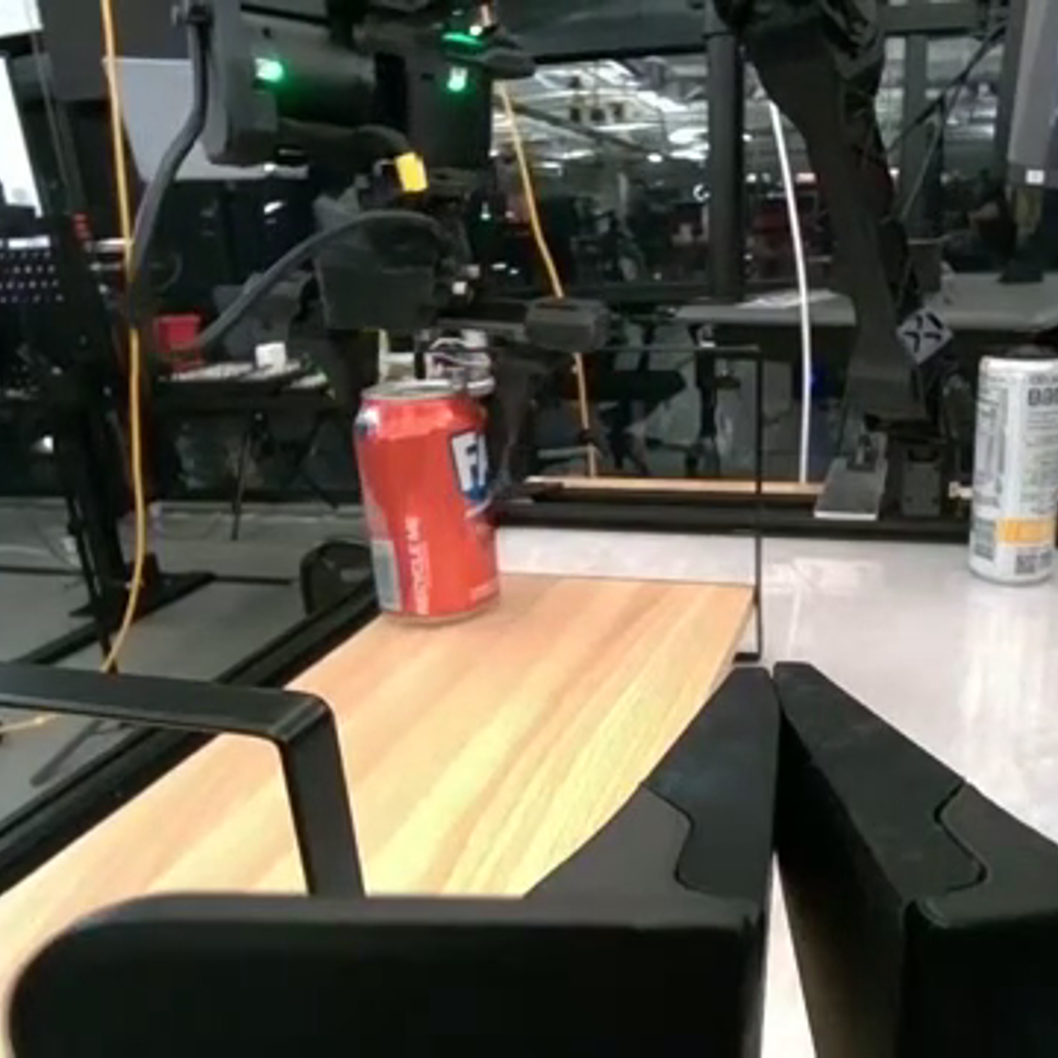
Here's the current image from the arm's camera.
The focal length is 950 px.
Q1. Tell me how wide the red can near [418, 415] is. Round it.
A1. ~6 cm.

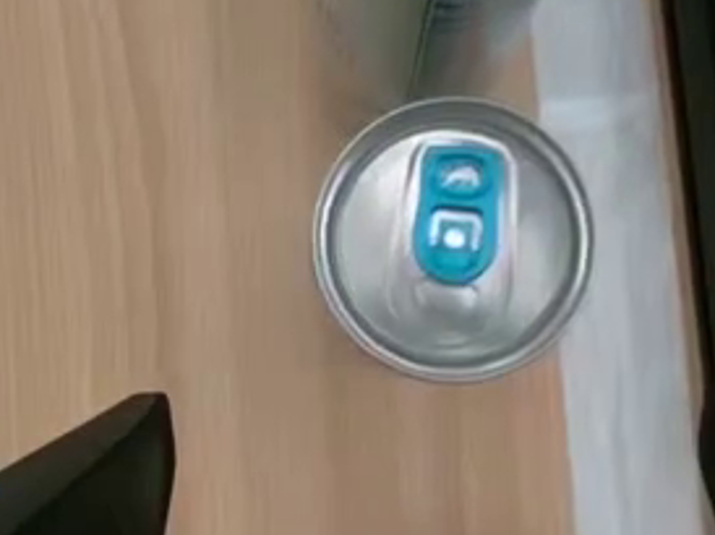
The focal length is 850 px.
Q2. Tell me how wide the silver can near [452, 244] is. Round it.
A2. ~5 cm.

